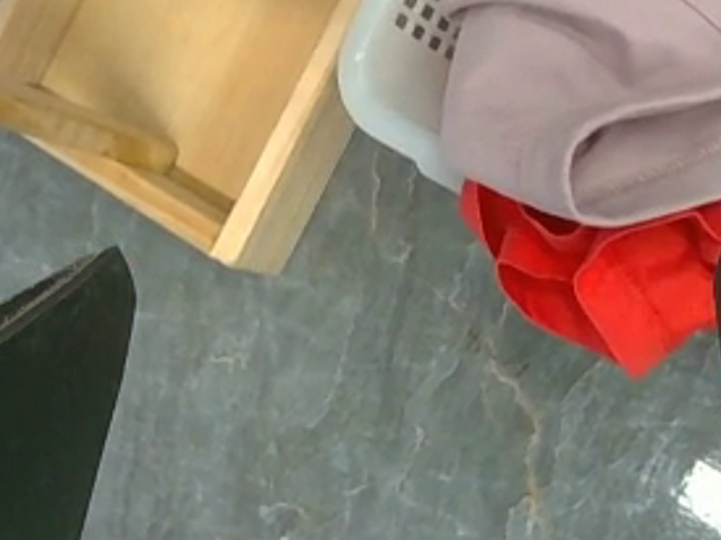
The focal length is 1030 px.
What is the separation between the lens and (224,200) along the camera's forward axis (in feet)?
1.962

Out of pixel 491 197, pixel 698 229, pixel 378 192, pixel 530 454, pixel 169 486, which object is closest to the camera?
pixel 698 229

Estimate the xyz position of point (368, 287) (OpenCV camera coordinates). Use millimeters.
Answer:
(5, 8, 563)

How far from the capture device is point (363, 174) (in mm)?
570

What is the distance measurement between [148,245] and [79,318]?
19.91 inches

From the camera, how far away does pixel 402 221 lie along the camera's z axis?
55.7 centimetres

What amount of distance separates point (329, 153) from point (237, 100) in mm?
78

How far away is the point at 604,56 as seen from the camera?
39.0 centimetres

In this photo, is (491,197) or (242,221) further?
(242,221)

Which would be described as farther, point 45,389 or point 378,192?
point 378,192

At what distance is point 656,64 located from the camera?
38.1 centimetres

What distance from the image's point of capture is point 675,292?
367mm

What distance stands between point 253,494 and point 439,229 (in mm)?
178

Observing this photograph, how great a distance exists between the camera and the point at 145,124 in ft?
2.068

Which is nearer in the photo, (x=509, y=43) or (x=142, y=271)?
(x=509, y=43)

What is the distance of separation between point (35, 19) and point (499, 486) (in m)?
0.396

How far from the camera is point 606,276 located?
1.207 feet

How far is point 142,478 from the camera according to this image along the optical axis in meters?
0.616

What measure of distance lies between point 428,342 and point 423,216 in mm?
66

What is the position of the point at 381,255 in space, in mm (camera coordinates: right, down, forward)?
(12, -9, 561)

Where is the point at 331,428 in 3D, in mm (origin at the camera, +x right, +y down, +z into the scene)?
(-14, 83, 566)

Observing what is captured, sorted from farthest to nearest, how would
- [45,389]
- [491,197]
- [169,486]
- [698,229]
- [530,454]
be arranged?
[169,486]
[530,454]
[491,197]
[698,229]
[45,389]

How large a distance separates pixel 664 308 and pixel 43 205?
1.430 feet
